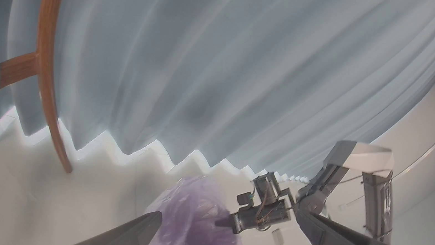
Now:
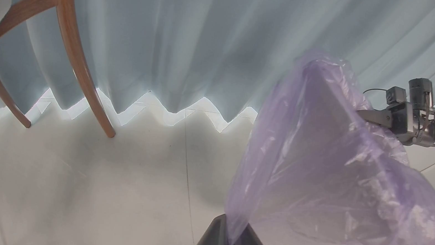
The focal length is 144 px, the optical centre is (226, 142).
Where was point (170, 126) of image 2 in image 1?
[123, 164]
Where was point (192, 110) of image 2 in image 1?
[144, 151]
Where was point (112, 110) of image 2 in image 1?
[70, 144]
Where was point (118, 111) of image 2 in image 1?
[77, 148]
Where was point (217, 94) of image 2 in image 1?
[167, 139]
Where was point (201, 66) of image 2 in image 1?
[155, 120]
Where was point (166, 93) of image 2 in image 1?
[122, 138]
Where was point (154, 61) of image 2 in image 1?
[114, 108]
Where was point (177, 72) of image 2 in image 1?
[133, 126]
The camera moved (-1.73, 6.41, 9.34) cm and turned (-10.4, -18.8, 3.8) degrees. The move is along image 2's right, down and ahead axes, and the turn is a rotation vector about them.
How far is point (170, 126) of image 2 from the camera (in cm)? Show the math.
Match in image 1: (123, 164)
Lens distortion: too large to triangulate
Depth ≈ 46.6 cm
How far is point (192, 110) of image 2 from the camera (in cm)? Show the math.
Match in image 1: (144, 151)
Lens distortion: too large to triangulate
Depth ≈ 53.4 cm
